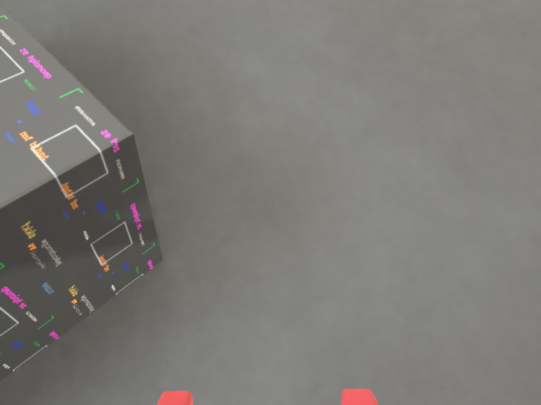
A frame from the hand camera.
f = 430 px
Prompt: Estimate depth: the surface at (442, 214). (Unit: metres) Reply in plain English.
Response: The camera sees the surface at (442, 214) at a depth of 0.257 metres.

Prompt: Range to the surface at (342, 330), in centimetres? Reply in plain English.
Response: The camera sees the surface at (342, 330) at a depth of 21.2 centimetres.

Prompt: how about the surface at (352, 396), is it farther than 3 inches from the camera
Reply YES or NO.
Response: YES

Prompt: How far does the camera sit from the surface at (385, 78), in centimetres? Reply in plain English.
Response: The surface at (385, 78) lies at roughly 32.0 centimetres from the camera.

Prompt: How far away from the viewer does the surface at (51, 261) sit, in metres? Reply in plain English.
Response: The camera is separated from the surface at (51, 261) by 0.155 metres.

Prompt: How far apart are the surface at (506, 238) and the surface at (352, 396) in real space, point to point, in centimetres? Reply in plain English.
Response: The surface at (506, 238) and the surface at (352, 396) are 17.8 centimetres apart.

